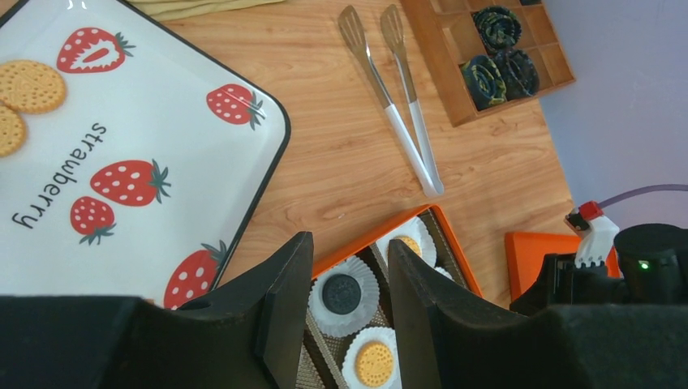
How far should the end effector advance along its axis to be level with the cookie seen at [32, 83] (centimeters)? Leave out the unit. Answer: 18.4
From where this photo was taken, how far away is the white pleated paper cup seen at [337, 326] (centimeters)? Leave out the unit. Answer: 38.7
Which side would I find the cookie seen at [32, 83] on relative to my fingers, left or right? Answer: left
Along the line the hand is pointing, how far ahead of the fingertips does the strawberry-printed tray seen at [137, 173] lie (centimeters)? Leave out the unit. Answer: 14.9
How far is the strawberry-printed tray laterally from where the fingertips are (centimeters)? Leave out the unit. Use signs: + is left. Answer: +20.8
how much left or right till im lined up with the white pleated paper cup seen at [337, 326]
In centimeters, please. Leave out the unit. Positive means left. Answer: +1.4
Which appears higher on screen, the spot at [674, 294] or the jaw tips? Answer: the jaw tips
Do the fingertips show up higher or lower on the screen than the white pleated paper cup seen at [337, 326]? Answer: higher
